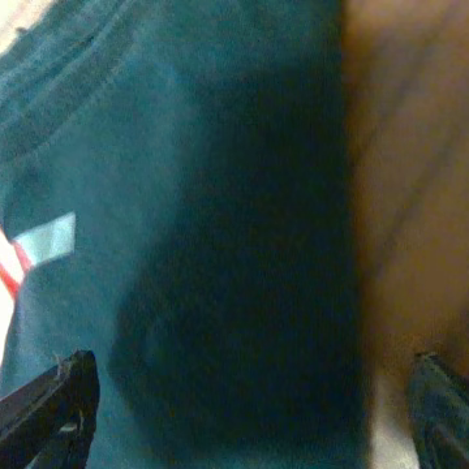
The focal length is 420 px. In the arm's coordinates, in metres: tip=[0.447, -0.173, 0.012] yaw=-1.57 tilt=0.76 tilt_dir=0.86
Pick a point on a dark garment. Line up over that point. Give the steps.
Dark garment: at (163, 102)
Going straight down, the gripper lands at: (294, 369)
Offset right in the image ≈ -0.046 m
Offset up in the image ≈ 0.078 m
Image right, in the arm's axes = (cos(yaw), sin(yaw)) = (cos(-1.57), sin(-1.57)) = (0.001, -1.000)
Image up, in the arm's axes = (-sin(yaw), cos(yaw)) = (1.000, 0.001)
Move = offset right × image right + offset up × image up = -0.046 × (0.001, -1.000) + 0.078 × (1.000, 0.001) = (0.078, 0.046) m
Target = tip + move = (0.447, -0.173) + (0.078, 0.046) = (0.525, -0.127) m
Distance to move = √(0.078² + 0.046²) = 0.091 m
Already lined up (within 0.02 m)? 0.091 ≥ 0.02, so no
